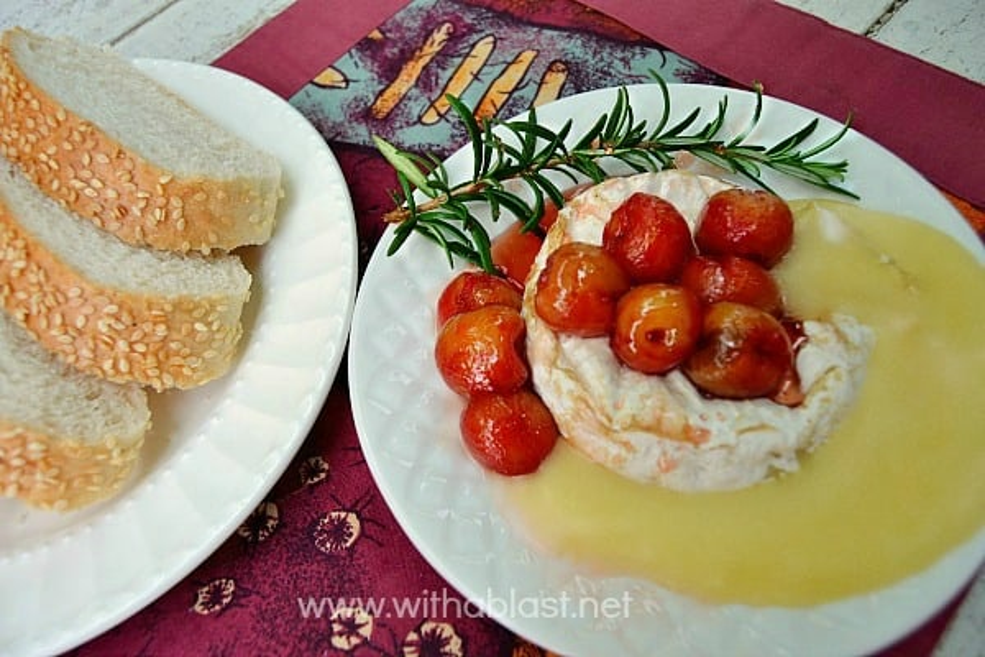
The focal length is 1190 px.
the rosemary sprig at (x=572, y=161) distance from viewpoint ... 35 centimeters.
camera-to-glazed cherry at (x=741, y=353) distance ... 29 centimeters.
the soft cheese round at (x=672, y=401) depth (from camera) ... 30 centimeters.
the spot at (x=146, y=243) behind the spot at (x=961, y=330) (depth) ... 5 centimeters.
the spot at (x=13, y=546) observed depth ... 33 centimeters.
